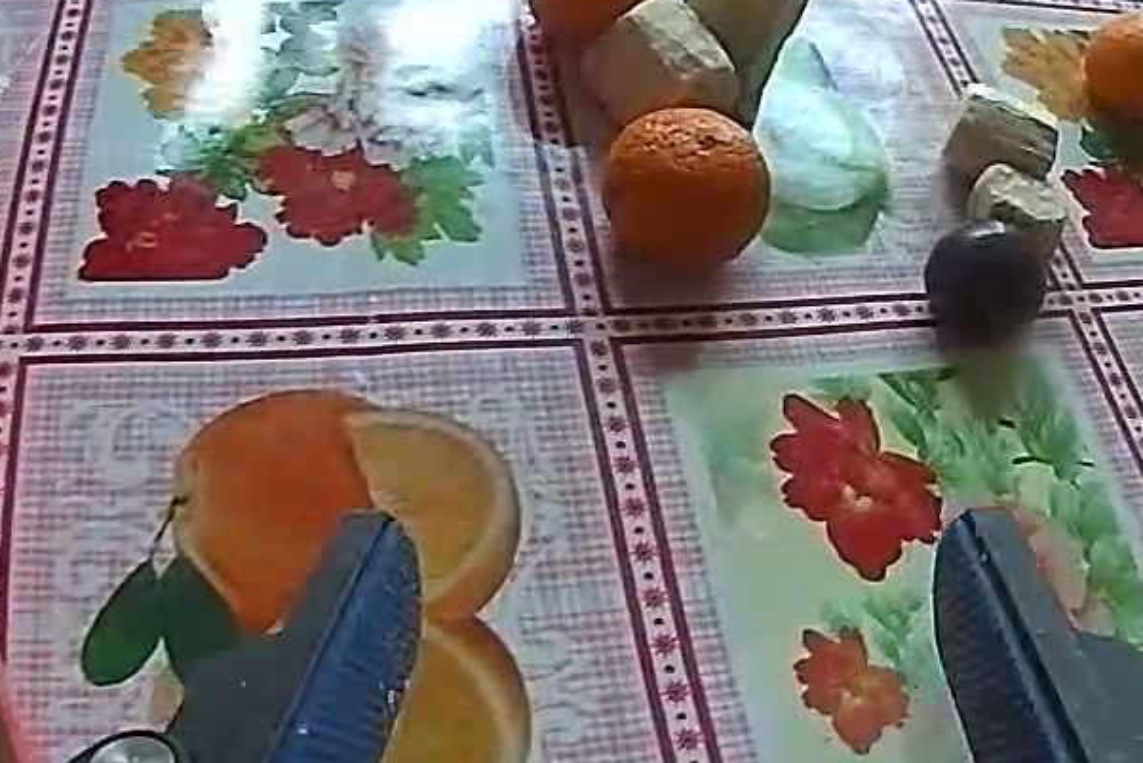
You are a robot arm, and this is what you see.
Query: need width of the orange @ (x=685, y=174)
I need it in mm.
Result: about 36 millimetres
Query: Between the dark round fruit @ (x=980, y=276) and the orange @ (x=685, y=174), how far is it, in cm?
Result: about 7.2 centimetres
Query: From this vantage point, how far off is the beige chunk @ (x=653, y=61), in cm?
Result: about 27.6 centimetres
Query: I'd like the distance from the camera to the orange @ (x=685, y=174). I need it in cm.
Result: about 24.8 centimetres
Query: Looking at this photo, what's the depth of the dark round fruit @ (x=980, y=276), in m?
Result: about 0.261 metres
